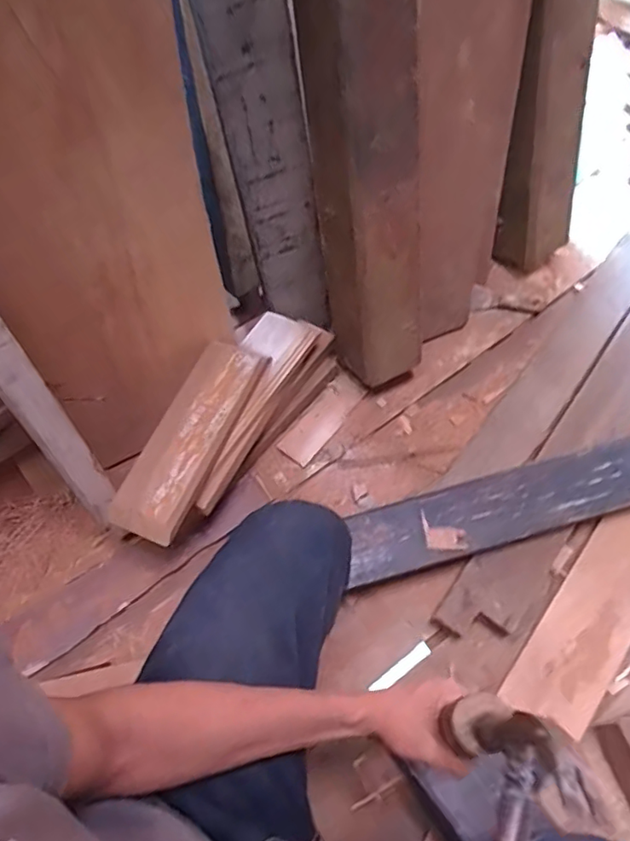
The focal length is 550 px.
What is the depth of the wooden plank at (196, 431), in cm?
83.1
